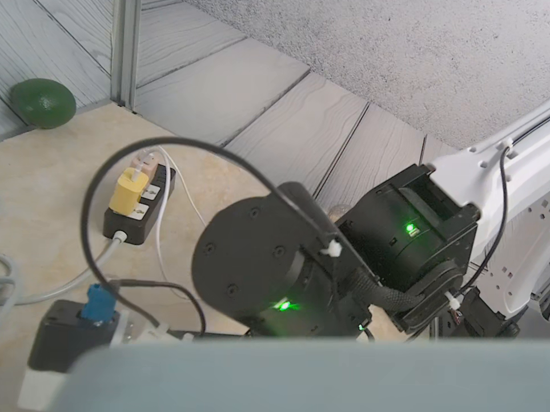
how far is the surface at (x=7, y=330) from the surface at (x=127, y=127) in real life
A. 7.5 inches B. 16.4 inches

B

how far is the surface at (x=32, y=180) from the surface at (x=115, y=199) in real life
A. 1.5 inches B. 0.8 inches C. 5.2 inches D. 2.8 inches

C

how far is the surface at (x=450, y=58) from the surface at (x=257, y=70) in real life
A. 14.2 inches B. 6.7 inches

A

Hey, which is nearer the camera, the surface at (x=7, y=330) or the surface at (x=127, y=127)?
A. the surface at (x=127, y=127) B. the surface at (x=7, y=330)

B

